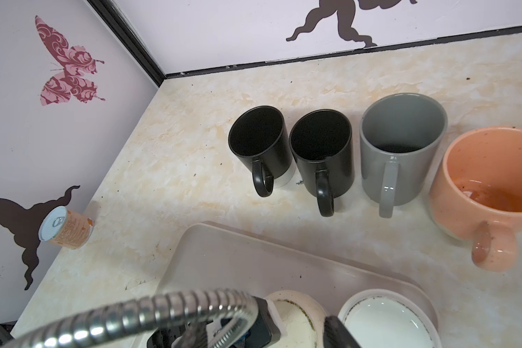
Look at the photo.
Operator: If you push the orange mug at <502, 187> sideways from its left side, as seen from the camera, does it move away from the gripper or toward the gripper?
Robot: away from the gripper
Operator: Going left to right through the image, is the plain white mug at <391, 346> the first of the plain white mug at <391, 346> and the orange mug at <502, 187> you would count?
Robot: yes
Operator: If a horizontal line sweeps up the photo from its bottom edge, which would it touch first, the plain white mug at <391, 346> or the orange mug at <502, 187>?
Robot: the plain white mug
Operator: To push the plain white mug at <391, 346> off the farther of the photo's left and right edges, which side of it do I poke, right or left?
Robot: right
